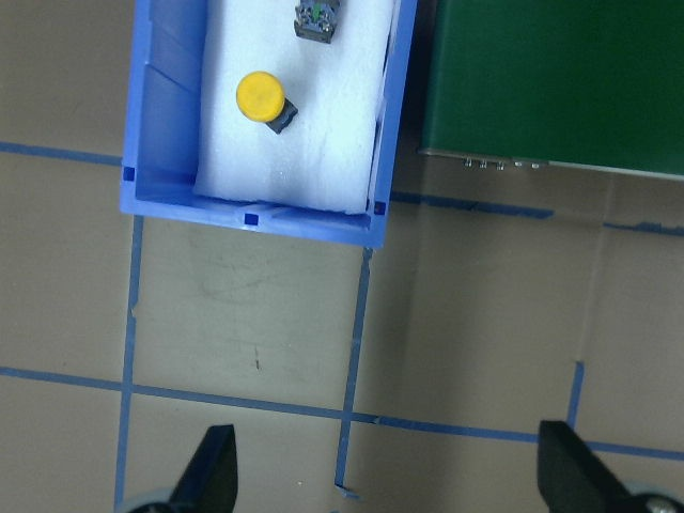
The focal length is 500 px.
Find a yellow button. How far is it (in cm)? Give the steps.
Location: (260, 90)
Endpoints: (260, 72), (260, 121)
Apparent size = 121 - 72 = 49 px
True size ≈ 3.8 cm
Distance from the camera = focal length * true size / apparent size = 500 * 3.8 / 49 = 38.8 cm
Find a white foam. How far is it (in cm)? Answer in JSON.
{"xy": [314, 166], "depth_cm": 47.5}
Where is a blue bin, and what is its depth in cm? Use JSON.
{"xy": [162, 120], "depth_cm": 40.6}
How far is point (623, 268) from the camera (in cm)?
51.7
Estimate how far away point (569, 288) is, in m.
0.520
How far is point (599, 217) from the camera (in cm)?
51.0
